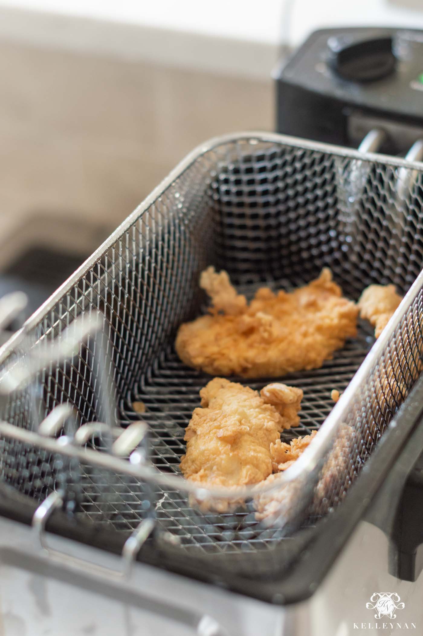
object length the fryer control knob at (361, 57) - 4.4 cm
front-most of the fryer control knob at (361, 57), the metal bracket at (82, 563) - the metal bracket
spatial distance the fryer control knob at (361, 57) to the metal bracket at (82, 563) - 41.0 cm
